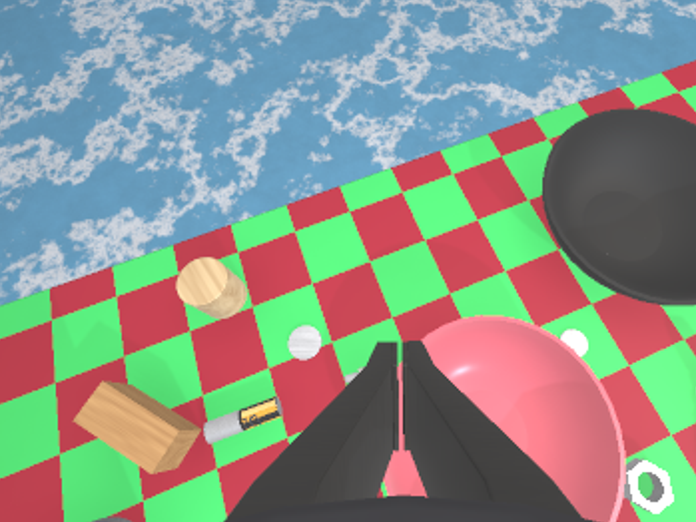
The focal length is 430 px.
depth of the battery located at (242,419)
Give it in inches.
Approx. 12.4in
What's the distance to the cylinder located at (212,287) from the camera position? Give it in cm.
Approx. 31.6cm
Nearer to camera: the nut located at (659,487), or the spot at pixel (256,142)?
The nut located at (659,487)
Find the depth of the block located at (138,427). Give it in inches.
Approx. 11.9in
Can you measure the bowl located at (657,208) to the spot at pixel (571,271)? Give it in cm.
Approx. 9.8cm
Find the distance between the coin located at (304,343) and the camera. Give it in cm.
Approx. 33.9cm
